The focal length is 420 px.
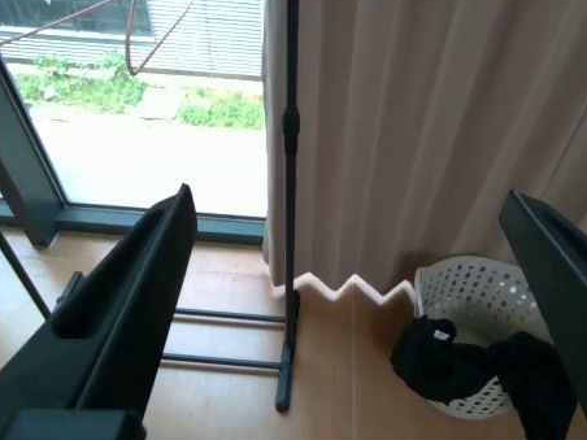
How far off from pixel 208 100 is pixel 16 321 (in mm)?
926

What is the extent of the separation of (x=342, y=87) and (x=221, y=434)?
0.927m

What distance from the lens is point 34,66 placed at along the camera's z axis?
1.366 meters

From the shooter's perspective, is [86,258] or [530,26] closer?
[530,26]

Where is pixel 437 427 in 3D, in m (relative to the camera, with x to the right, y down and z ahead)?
(0.395, 0.572, 1.122)

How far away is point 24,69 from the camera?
137.2 cm

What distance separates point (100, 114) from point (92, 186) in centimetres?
36.0

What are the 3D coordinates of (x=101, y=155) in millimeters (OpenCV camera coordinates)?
(-710, -242, 1595)

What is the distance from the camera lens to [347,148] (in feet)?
3.317

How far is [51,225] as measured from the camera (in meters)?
1.622

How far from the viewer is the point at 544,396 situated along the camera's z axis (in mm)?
831

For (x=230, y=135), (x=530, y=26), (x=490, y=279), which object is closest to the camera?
(x=530, y=26)

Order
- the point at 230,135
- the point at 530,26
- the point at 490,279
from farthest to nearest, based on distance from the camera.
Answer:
the point at 230,135, the point at 490,279, the point at 530,26

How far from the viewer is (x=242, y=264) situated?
60.17 inches

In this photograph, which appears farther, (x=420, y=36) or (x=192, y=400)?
(x=192, y=400)

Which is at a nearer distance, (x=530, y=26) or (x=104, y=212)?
(x=530, y=26)

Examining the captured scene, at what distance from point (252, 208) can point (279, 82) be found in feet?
2.655

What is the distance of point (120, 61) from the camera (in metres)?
1.324

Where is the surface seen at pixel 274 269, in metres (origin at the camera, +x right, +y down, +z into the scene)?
(-0.057, 0.155, 1.327)

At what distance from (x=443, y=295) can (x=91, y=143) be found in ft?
4.342

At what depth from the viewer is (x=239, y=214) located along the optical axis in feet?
5.456

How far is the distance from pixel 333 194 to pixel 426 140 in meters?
0.277

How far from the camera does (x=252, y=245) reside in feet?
5.231
